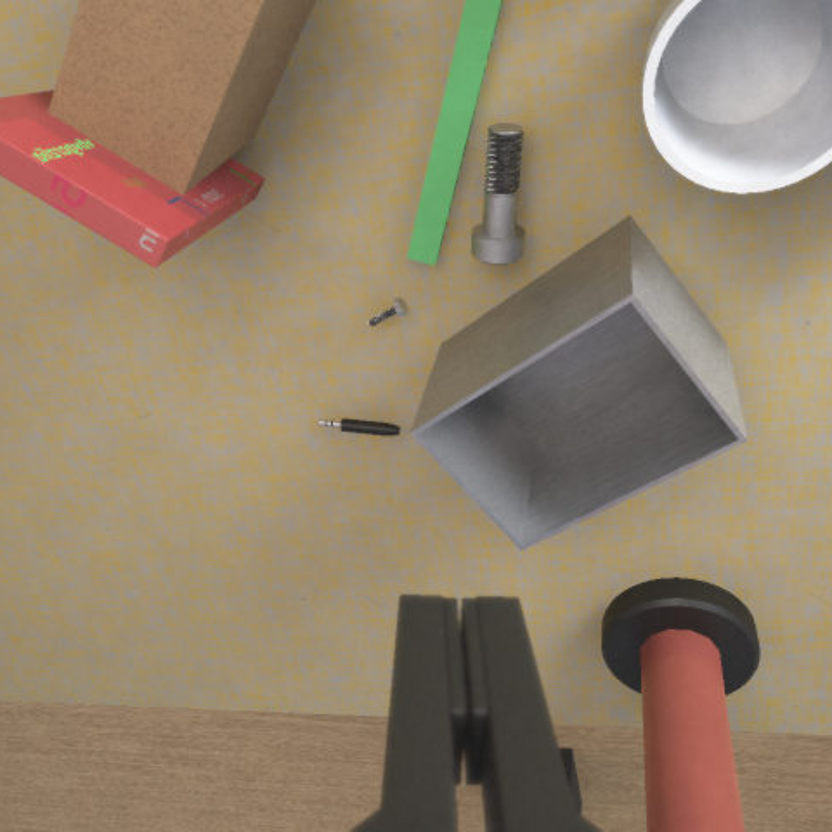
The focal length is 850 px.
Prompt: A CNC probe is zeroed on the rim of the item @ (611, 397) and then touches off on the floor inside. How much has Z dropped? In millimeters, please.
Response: 81

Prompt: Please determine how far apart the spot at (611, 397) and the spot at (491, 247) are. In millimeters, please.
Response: 111

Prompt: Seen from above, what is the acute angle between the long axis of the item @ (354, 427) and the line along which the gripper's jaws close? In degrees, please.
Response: 2

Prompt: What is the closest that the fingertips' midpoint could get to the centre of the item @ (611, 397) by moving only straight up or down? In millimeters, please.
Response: 117

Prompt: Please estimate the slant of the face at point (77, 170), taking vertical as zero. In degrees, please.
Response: 10

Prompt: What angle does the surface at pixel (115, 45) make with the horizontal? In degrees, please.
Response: 0

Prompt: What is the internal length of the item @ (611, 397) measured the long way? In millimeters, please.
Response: 110

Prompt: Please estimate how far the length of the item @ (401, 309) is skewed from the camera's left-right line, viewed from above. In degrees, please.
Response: 35

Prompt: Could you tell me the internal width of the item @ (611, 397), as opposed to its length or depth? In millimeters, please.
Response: 77

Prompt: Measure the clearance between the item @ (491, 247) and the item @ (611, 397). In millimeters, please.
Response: 17

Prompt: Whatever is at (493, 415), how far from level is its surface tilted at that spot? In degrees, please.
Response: 89

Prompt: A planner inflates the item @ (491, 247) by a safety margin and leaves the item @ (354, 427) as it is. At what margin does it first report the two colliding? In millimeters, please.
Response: 118

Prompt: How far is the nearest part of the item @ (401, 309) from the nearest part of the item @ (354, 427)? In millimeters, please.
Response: 62

